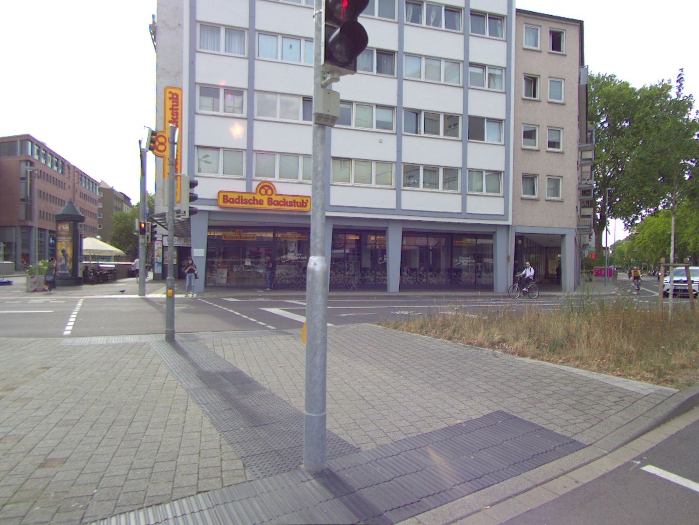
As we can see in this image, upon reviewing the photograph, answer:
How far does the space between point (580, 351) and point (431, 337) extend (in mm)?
2310

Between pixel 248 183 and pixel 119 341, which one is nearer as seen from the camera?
pixel 119 341

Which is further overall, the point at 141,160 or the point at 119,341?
the point at 141,160

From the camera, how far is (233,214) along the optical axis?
73.9ft

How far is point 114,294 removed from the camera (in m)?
15.5

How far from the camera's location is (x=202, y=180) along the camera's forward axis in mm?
19849

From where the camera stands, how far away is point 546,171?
26.7 metres

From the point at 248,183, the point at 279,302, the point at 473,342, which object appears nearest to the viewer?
the point at 473,342

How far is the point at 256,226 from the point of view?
28.5 m

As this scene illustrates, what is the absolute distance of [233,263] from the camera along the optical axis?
28.4 meters

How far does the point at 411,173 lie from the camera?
2345cm

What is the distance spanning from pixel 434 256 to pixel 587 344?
24877mm

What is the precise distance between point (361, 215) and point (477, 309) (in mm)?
13591

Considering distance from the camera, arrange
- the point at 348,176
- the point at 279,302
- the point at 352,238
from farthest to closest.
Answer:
the point at 352,238 > the point at 348,176 > the point at 279,302

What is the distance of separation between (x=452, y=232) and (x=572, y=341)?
21.5m

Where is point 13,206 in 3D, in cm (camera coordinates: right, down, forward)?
(-5184, -828, 6406)

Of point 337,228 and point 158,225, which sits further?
point 158,225

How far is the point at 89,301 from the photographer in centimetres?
1309

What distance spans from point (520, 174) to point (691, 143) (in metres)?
16.4

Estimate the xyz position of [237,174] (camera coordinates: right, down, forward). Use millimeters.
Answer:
(-5354, -4026, 20307)

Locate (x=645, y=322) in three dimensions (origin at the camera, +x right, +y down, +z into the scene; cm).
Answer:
(498, 98, 749)

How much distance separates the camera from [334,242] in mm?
32050

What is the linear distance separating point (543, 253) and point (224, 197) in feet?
118
